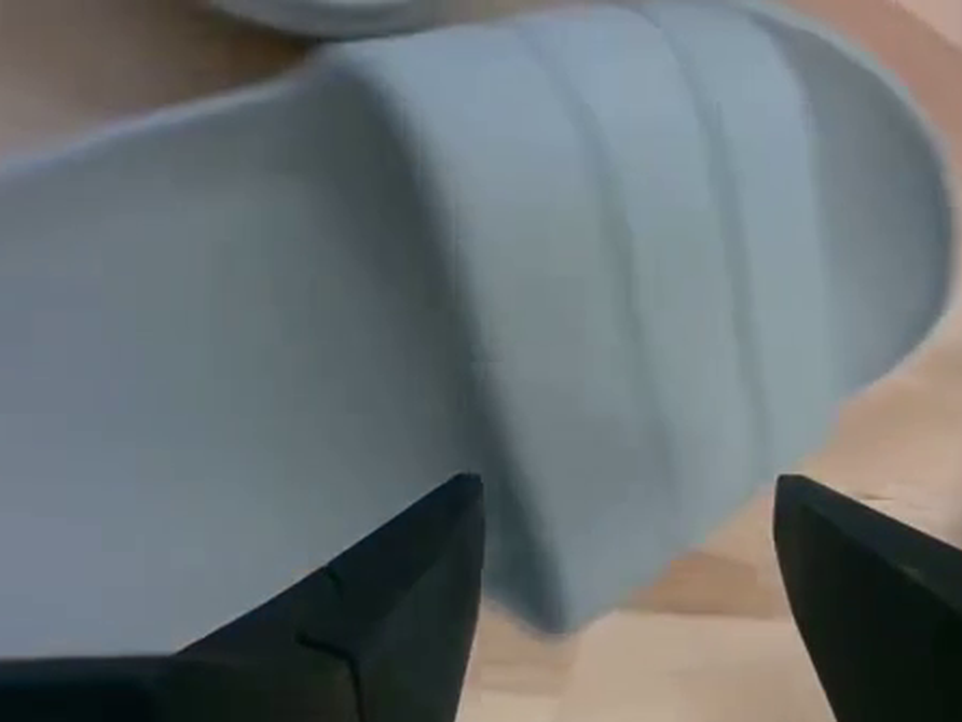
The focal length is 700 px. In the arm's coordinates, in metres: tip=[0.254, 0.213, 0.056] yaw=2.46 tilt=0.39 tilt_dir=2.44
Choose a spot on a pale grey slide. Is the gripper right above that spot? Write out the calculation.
Pale grey slide: pixel (540, 281)
Where the gripper would land: (560, 414)
Error right in the picture ≈ -0.003 m
Error up in the picture ≈ 0.028 m
Picture right, in the arm's axes = (cos(yaw), sin(yaw)) = (cos(2.46), sin(2.46)) = (-0.777, 0.630)
Picture up, in the arm's axes = (-sin(yaw), cos(yaw)) = (-0.630, -0.777)
Move = error right × picture right + error up × picture up = -0.003 × (-0.777, 0.630) + 0.028 × (-0.630, -0.777) = (-0.015, -0.024) m
Goal = tip + move = (0.254, 0.213) + (-0.015, -0.024) = (0.239, 0.189) m
Length of the move = √((-0.015)² + (-0.024)²) = 0.028 m
Lined up (within 0.02 m)? 0.028 ≥ 0.02, so no
